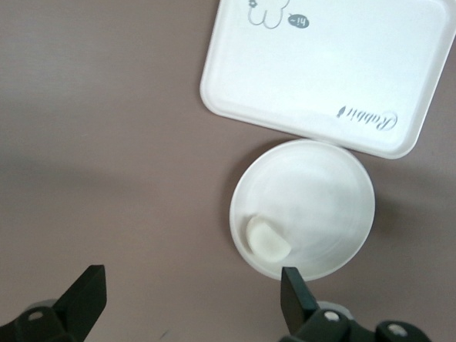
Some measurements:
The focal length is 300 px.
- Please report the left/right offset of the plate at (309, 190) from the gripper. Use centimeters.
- right: 14.8 cm
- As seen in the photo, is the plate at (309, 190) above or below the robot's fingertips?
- above
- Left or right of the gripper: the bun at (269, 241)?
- right
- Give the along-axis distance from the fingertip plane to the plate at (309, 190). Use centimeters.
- roughly 26.1 cm
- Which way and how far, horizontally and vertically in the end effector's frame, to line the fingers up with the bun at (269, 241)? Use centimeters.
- right: 9.1 cm, down: 6.0 cm
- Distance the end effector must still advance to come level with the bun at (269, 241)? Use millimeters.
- roughly 256 mm
